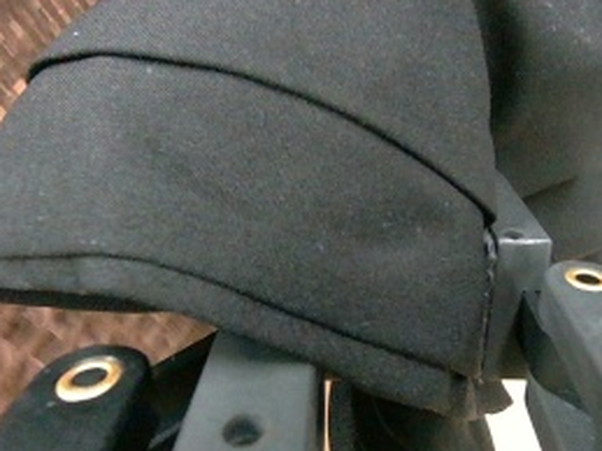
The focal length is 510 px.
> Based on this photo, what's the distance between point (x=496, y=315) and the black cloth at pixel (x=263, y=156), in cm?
4.6 cm
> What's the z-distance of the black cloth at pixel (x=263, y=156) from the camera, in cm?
7.4 cm
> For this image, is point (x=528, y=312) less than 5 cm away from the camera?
No
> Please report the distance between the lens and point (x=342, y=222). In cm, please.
7.4 cm
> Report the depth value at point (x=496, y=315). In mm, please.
82 mm
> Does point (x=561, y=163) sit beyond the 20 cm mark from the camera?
No
